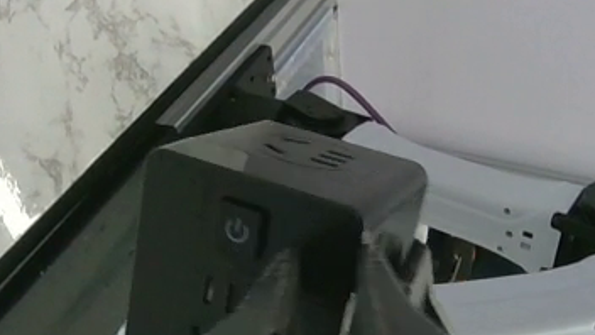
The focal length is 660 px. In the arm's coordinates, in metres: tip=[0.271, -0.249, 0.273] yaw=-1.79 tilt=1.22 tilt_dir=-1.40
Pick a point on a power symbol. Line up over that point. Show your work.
Power symbol: pixel (237, 225)
Where the gripper would land: (234, 234)
Gap right in the picture: about 0.001 m
Gap up in the picture: about 0.002 m
Picture right, in the arm's axes = (cos(yaw), sin(yaw)) = (cos(-1.79), sin(-1.79)) = (-0.217, -0.976)
Picture up, in the arm's axes = (-sin(yaw), cos(yaw)) = (0.976, -0.217)
Move = gap right * picture right + gap up * picture up = 0.001 * (-0.217, -0.976) + 0.002 * (0.976, -0.217) = (0.002, -0.001) m
Target = tip + move = (0.271, -0.249) + (0.002, -0.001) = (0.273, -0.250) m
Distance to move = sqrt(0.002^2 + (-0.001)^2) = 0.002 m
Already lined up (within 0.02 m)? 0.002 < 0.02, so yes
